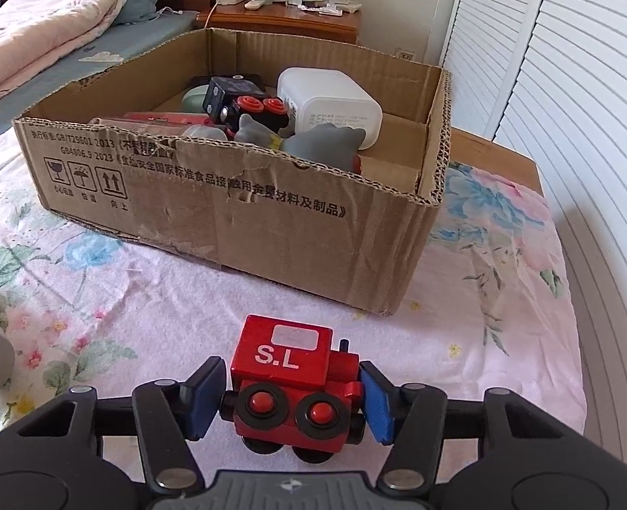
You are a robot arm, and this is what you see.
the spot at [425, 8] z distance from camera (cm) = 119.1
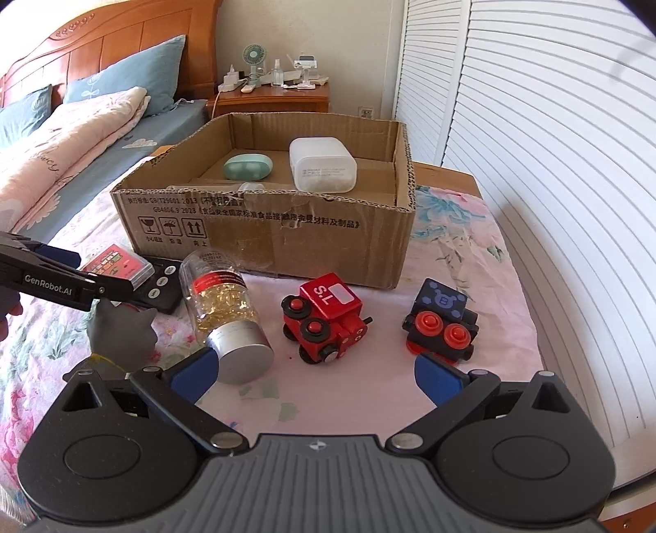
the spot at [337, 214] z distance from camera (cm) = 19.6
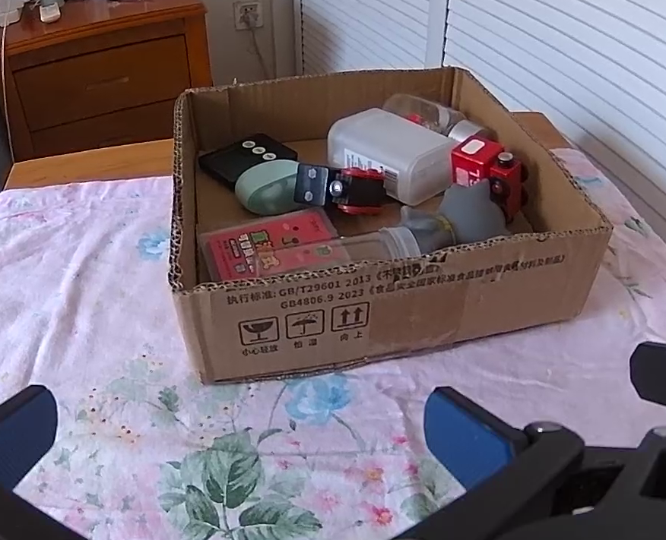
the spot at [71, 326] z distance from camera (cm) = 34.4
